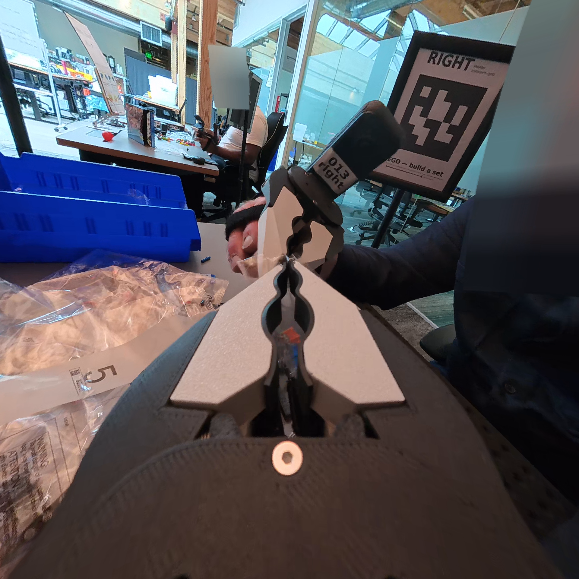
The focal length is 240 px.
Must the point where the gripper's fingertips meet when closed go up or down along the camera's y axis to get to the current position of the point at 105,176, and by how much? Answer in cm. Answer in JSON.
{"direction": "up", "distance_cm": 20.4}

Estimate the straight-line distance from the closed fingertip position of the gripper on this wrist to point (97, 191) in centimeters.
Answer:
52.9

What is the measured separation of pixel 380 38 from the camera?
9.337 feet

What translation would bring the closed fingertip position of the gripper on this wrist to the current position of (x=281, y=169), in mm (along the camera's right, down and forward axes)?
(-7, -91, 65)

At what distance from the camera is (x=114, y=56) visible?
4.800 meters

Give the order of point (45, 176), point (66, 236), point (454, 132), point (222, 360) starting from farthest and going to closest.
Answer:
point (454, 132) → point (45, 176) → point (66, 236) → point (222, 360)

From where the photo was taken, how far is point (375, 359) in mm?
75

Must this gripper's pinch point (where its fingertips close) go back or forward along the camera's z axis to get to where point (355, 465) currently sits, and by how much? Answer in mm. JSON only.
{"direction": "back", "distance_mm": 104}

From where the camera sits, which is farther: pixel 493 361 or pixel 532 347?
pixel 493 361

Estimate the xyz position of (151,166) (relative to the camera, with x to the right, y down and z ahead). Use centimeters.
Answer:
(-78.0, -69.6, 137.0)

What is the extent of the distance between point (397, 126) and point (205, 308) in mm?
254

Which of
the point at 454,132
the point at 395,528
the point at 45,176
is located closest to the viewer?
the point at 395,528

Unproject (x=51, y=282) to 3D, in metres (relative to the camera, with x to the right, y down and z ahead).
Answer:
(-0.272, -0.008, 0.277)

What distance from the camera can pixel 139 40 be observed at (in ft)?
16.151

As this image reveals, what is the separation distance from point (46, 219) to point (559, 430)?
68.7cm

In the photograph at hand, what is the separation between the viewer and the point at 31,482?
5.36 inches

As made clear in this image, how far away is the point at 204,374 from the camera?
2.77 inches

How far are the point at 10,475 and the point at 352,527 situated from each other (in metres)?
0.201

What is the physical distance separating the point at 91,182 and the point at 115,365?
0.442 metres

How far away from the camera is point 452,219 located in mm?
409

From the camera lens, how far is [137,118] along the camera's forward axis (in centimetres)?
146.5

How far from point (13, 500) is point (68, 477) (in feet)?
0.072

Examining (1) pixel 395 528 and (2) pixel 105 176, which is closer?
(1) pixel 395 528

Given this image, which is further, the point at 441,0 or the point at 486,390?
the point at 441,0

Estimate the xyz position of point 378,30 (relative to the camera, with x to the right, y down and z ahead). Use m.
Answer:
(1.189, -3.465, 3.251)

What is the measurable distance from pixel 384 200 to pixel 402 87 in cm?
282.0

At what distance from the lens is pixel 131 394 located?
2.57 inches
